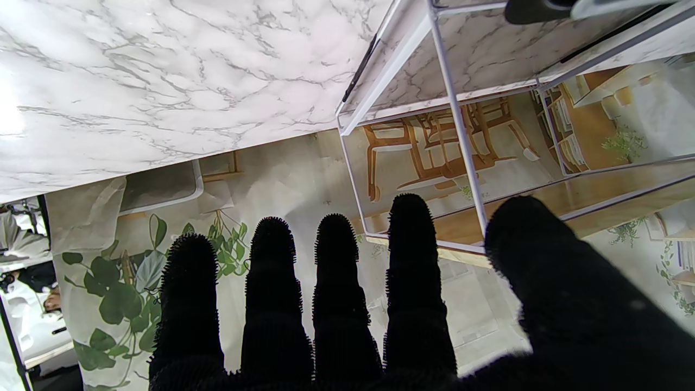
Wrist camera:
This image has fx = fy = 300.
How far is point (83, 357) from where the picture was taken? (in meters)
~0.554 m

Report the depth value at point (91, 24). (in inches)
~6.1 in

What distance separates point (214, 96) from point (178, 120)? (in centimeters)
~6.1 cm

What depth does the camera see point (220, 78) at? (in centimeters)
~24.4 cm

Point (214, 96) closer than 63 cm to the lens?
yes

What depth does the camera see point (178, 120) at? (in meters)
~0.304 m

